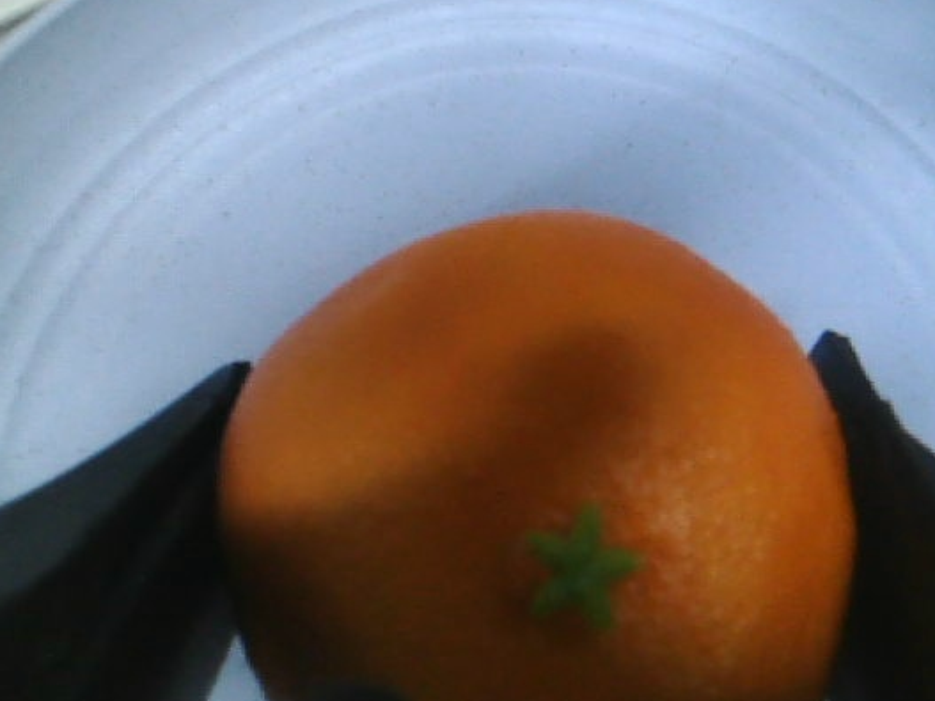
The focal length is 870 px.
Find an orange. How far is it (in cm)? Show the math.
Pixel: (543, 371)
Edge pixels: (222, 462), (843, 462)
Size in pixels = 843 − 222 = 621 px
Real size ≈ 6.6 cm
Distance = focal length × real size ÷ size in pixels = 870 × 6.6 ÷ 621 = 9.2 cm
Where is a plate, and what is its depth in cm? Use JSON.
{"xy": [385, 55], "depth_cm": 17.1}
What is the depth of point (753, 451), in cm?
8.5
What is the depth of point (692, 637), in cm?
7.8
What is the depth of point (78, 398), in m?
0.15
